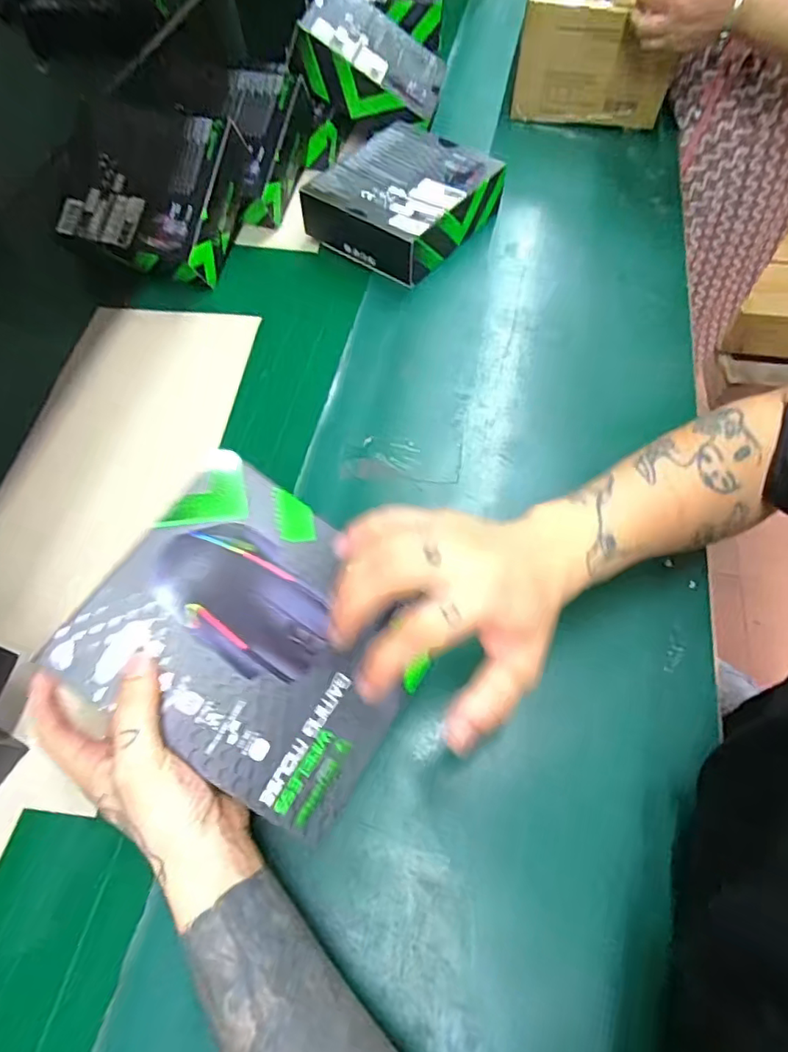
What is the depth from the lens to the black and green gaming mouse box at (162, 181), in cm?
61.3
